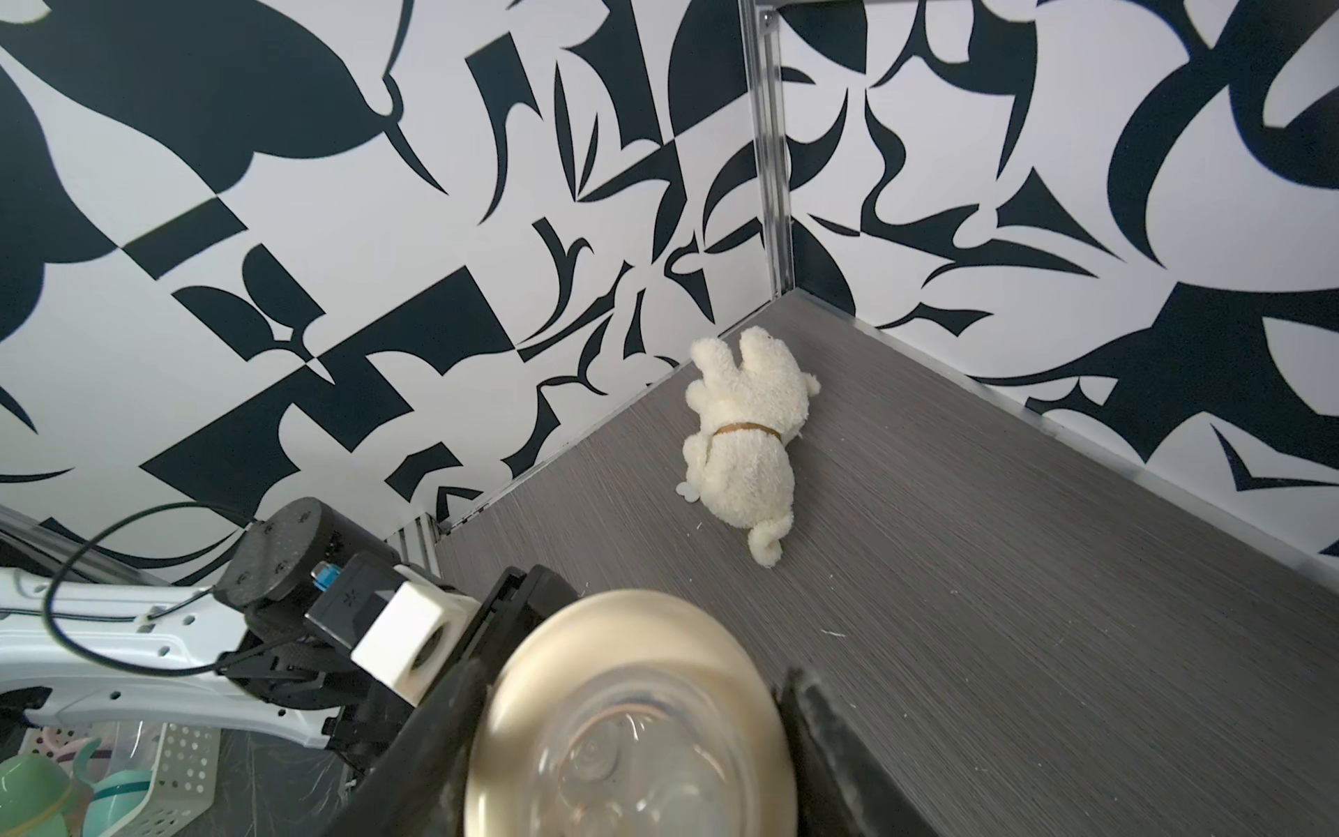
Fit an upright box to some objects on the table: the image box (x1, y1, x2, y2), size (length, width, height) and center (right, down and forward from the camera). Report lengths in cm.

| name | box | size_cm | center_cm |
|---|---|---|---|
| white plush toy | [676, 326, 819, 568] | [23.8, 15.7, 12.2] | [8.5, 3.0, 58.6] |

